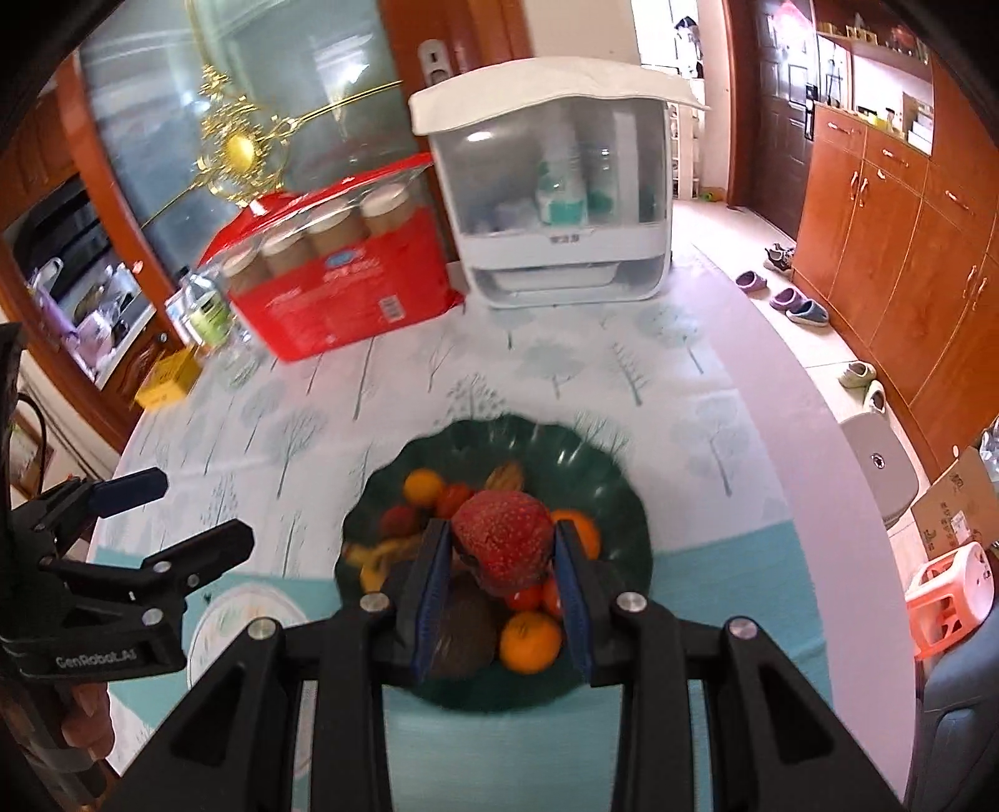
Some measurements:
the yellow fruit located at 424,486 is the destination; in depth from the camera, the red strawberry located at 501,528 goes farther
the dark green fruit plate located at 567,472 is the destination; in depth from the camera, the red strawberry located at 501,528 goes farther
